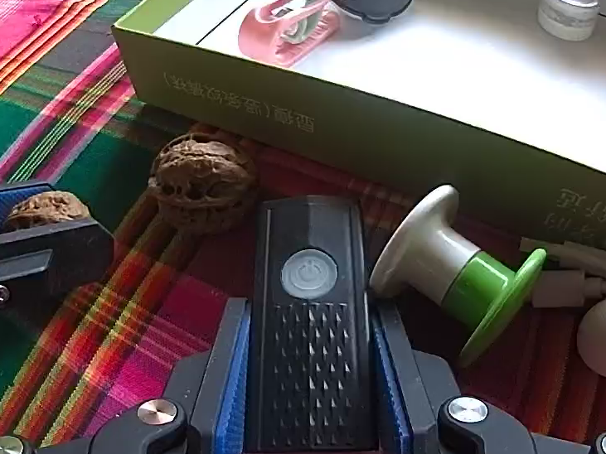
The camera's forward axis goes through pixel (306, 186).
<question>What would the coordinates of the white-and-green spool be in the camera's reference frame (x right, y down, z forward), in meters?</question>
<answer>[0.034, 0.020, 0.107]</answer>
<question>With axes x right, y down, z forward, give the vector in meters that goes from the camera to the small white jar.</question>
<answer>[0.111, -0.074, 0.186]</answer>
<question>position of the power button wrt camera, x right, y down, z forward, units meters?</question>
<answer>[0.001, 0.020, 0.114]</answer>
